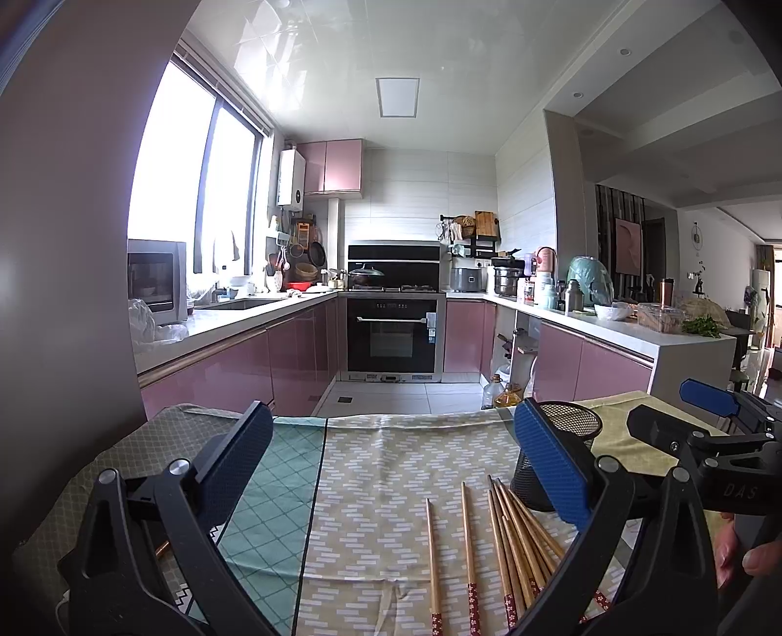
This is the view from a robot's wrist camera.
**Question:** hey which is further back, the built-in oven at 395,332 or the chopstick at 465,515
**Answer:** the built-in oven

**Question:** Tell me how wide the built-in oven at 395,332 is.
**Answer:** 82.5 centimetres

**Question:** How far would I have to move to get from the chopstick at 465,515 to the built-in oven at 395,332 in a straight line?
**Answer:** 230.6 centimetres

